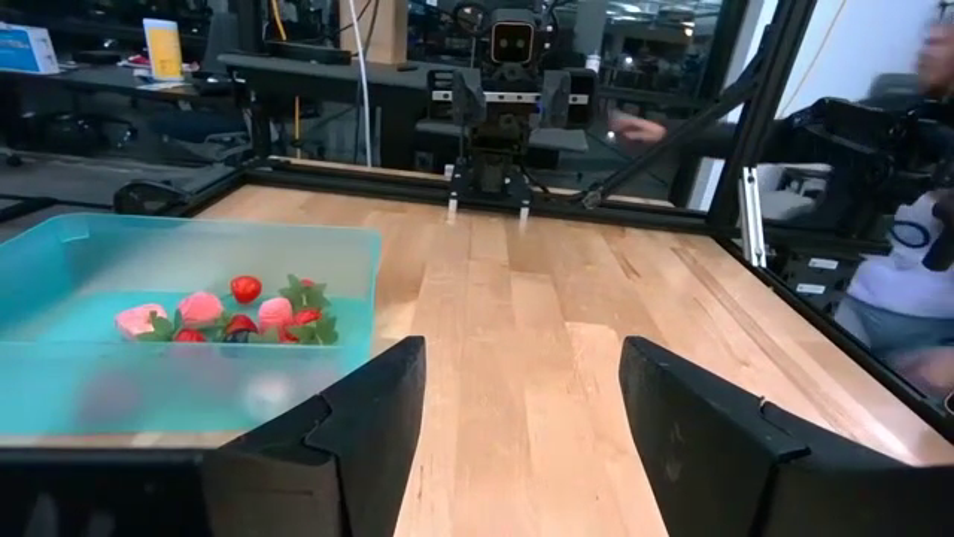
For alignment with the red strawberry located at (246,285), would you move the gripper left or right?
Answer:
left
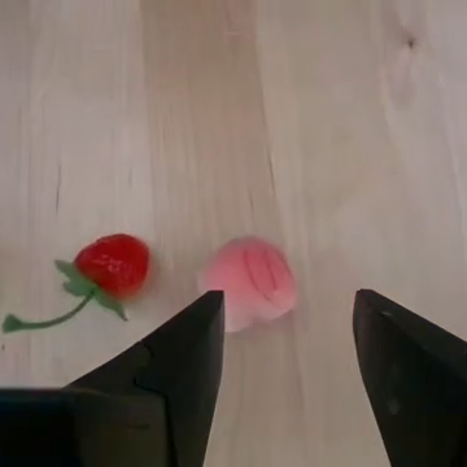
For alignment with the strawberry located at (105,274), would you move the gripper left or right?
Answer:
left
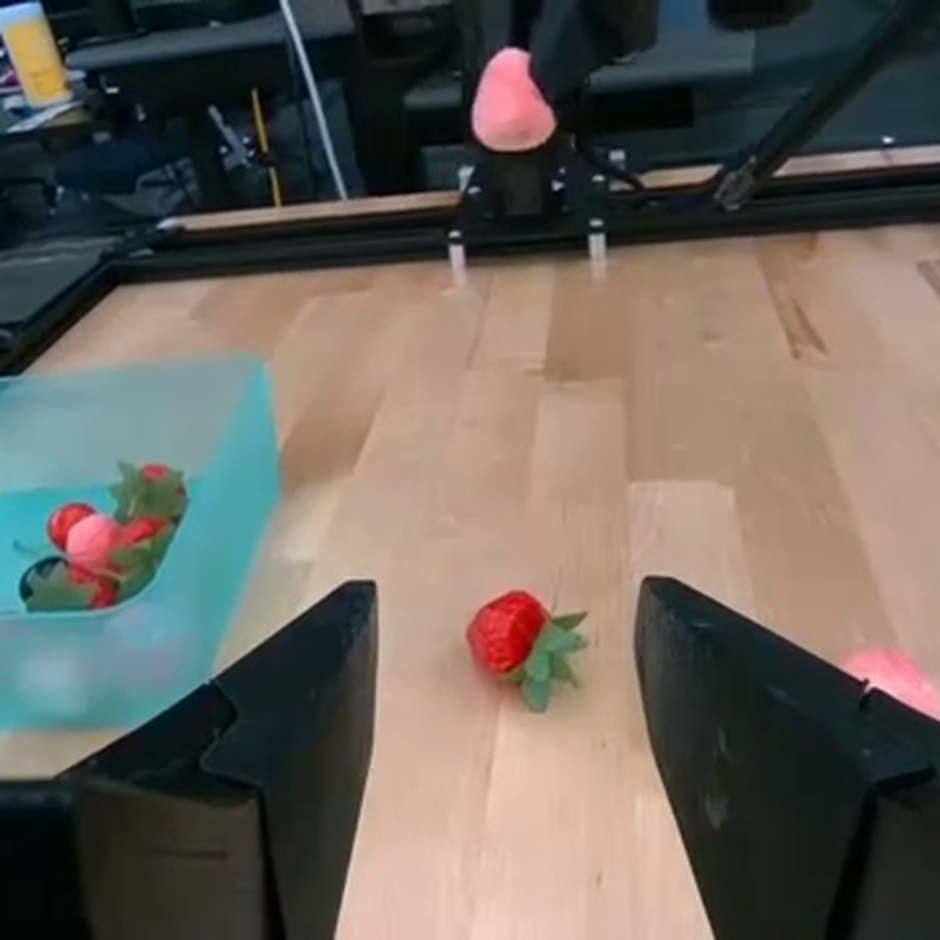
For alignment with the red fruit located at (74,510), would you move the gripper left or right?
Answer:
left
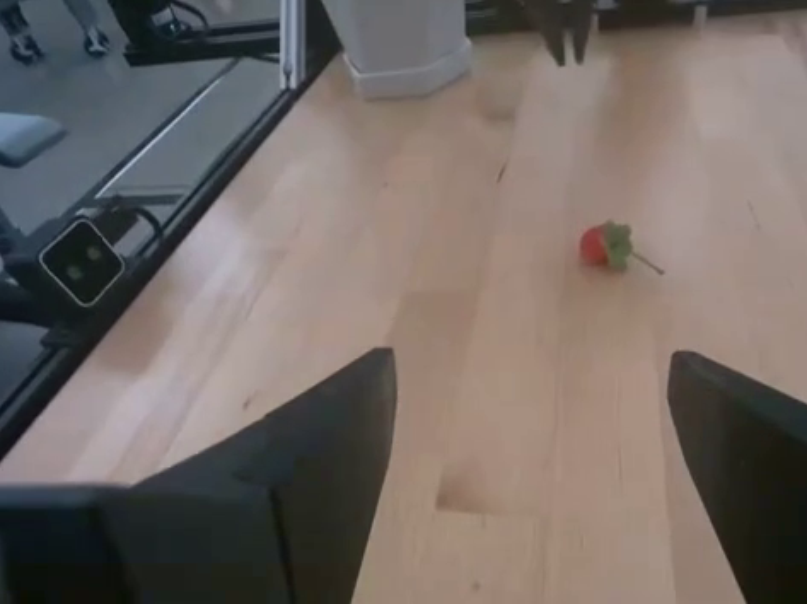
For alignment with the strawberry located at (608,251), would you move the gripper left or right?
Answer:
right
